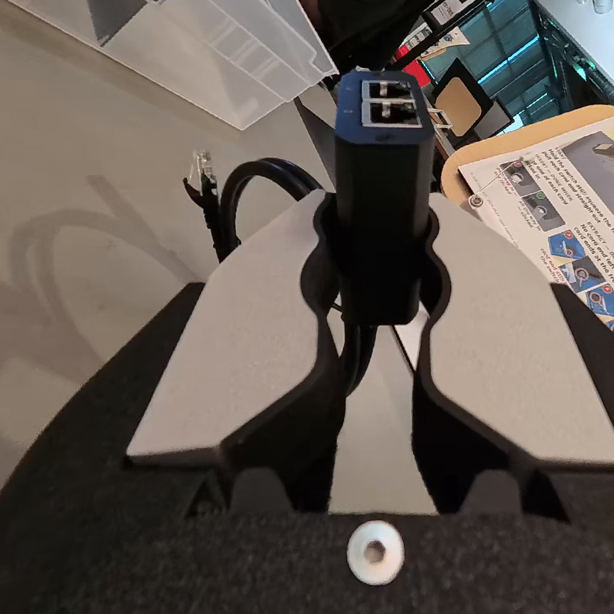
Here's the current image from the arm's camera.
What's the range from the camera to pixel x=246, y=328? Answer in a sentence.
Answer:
The depth is 86 mm.
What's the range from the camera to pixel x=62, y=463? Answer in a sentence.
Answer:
The depth is 71 mm.
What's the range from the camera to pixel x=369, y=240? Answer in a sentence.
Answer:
The depth is 103 mm.
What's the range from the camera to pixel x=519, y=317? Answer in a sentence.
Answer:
The depth is 81 mm.
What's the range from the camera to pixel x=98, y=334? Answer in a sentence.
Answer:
The depth is 205 mm.
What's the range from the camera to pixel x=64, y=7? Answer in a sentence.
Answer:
The depth is 267 mm.
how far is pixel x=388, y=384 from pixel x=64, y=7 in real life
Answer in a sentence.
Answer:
The distance is about 335 mm.
